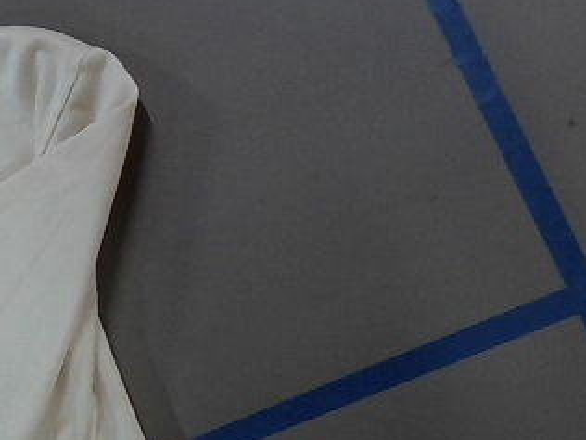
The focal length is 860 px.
Operator: I'd like the distance from the camera to the spot at (366,181). In cm, please.
Robot: Approximately 32.9 centimeters
Operator: the depth at the spot at (547,353) in cm?
Robot: Approximately 32.0 centimeters
Operator: Please estimate how far the spot at (234,155) lies from the spot at (0,119). In cm, please.
Robot: Approximately 10.2 centimeters
Operator: dist the spot at (547,353) to the spot at (52,166) in cm?
Robot: Approximately 19.7 centimeters
Operator: Is it more than 56 centimeters from the camera to the spot at (329,25)?
Robot: Nope
Operator: What depth does the camera see the spot at (0,119) at in cm?
Robot: Approximately 34.8 centimeters
Operator: What's the as-the-crow-flies distance from the spot at (318,257) to the spot at (329,25) in cm?
Robot: Approximately 8.9 centimeters
Operator: At what distance from the camera does the spot at (318,257) appear in cm?
Robot: Approximately 33.2 centimeters
